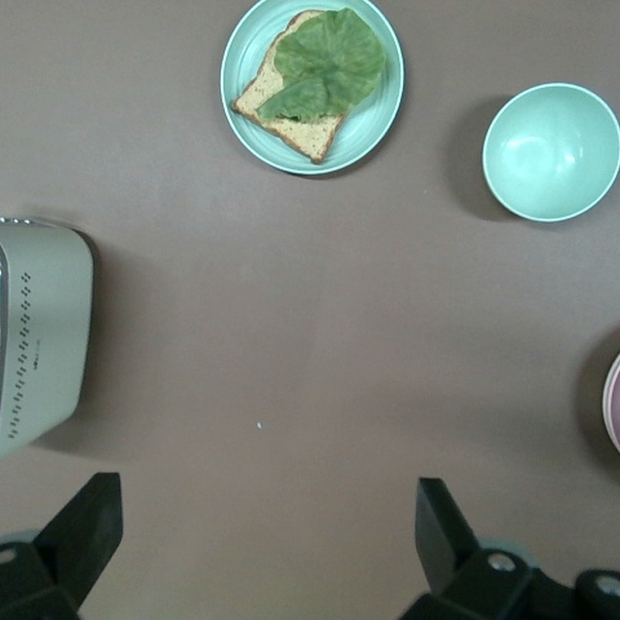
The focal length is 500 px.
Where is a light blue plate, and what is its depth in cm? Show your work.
Pixel: (266, 20)
Opposite edges: (221, 87), (402, 87)
Size in the image = 402 - 221 = 181 px
Physical size ≈ 19.7 cm
Depth = focal length * physical size / size in the image = 500 * 19.7 / 181 = 54.4 cm
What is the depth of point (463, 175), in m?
0.557
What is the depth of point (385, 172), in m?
0.565
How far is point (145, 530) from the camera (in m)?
0.653
